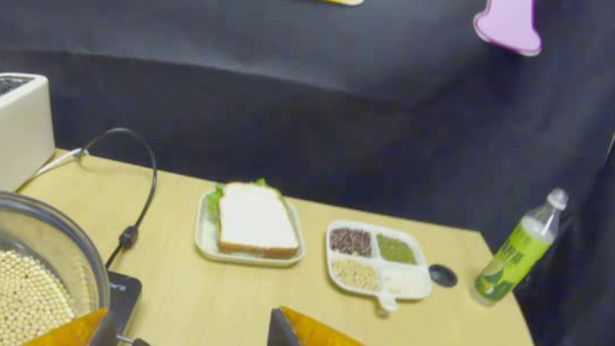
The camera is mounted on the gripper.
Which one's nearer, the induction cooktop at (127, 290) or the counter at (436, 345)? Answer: Looks like the induction cooktop.
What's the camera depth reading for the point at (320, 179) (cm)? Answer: About 76.0cm.
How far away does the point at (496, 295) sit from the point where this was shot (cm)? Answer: Its depth is about 47.3cm.
